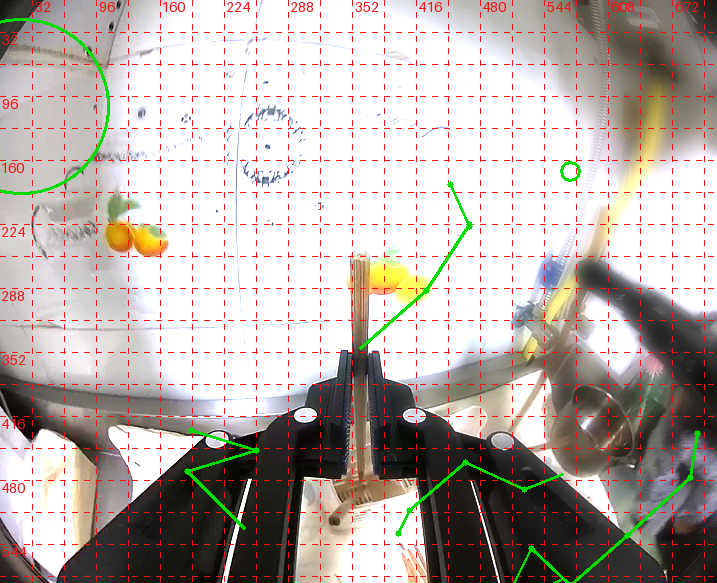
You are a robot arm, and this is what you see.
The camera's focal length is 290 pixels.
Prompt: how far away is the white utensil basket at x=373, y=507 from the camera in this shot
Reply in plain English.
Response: Looking through the camera, the white utensil basket at x=373, y=507 is about 20.5 centimeters away.

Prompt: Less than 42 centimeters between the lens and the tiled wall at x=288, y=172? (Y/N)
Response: Y

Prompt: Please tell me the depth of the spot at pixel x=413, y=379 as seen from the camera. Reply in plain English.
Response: From the viewpoint of this photo, the spot at pixel x=413, y=379 is 38.3 centimeters away.

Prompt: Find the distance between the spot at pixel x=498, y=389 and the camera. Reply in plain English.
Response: Measured from the camera, the spot at pixel x=498, y=389 is 43.7 centimeters away.

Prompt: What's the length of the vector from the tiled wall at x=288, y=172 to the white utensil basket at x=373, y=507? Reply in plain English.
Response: The 3D distance between the tiled wall at x=288, y=172 and the white utensil basket at x=373, y=507 comes to 29.4 centimeters.

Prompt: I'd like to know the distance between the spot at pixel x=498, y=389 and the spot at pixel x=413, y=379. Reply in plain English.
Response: The 3D distance between the spot at pixel x=498, y=389 and the spot at pixel x=413, y=379 comes to 18.2 centimeters.

